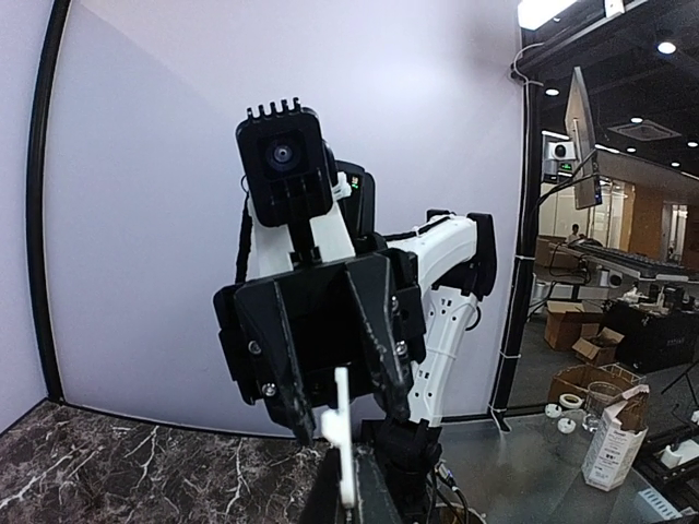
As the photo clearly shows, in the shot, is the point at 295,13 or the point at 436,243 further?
the point at 295,13

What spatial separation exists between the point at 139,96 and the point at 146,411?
66.5 centimetres

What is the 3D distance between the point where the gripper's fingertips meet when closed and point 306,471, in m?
0.557

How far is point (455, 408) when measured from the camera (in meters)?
0.742

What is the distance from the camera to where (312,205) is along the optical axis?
16.2 centimetres

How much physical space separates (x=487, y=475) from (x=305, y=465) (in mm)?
318

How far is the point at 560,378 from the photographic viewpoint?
173.8 cm

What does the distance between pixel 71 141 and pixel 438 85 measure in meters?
0.749

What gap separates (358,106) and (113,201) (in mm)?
510

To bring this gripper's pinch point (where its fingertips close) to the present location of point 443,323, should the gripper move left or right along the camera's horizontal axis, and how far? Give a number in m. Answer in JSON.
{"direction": "right", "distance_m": 0.137}

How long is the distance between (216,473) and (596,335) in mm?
3619

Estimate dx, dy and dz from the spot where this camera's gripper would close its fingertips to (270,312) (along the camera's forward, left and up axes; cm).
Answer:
(5.4, 3.0, 3.4)

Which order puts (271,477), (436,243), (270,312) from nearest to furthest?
(270,312) < (436,243) < (271,477)

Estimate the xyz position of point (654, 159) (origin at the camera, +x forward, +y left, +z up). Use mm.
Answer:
(3111, -3587, 1182)

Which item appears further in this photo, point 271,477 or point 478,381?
point 478,381

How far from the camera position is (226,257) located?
26.36 inches

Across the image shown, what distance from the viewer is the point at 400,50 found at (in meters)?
0.608

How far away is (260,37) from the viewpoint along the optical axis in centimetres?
59.7

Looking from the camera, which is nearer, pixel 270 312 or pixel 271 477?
pixel 270 312

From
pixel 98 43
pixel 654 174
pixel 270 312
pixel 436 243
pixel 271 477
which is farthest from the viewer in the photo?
pixel 654 174

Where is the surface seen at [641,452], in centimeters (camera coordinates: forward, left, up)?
(52.2, -61.4, -38.5)

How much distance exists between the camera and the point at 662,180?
10.323 ft

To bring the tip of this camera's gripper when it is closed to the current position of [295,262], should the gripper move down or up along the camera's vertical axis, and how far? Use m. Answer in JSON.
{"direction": "up", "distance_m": 0.055}

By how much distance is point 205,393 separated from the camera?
0.712 meters

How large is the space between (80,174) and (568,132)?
97.3 cm

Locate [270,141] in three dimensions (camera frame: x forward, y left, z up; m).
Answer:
(0.148, 0.029, 0.051)

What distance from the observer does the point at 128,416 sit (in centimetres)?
64.2
